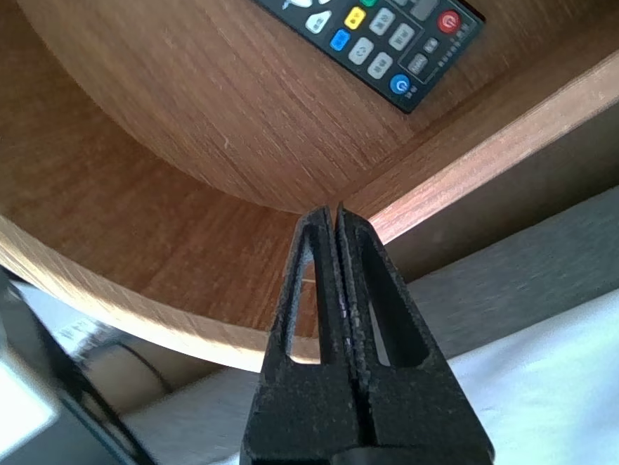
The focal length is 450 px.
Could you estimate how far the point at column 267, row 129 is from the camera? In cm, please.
24.0

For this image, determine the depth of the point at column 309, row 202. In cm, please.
25.7

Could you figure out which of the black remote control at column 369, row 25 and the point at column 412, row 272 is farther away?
point at column 412, row 272

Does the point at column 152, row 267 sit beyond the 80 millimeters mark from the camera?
Yes.

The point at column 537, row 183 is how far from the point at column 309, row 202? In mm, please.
556

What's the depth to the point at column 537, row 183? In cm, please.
69.3

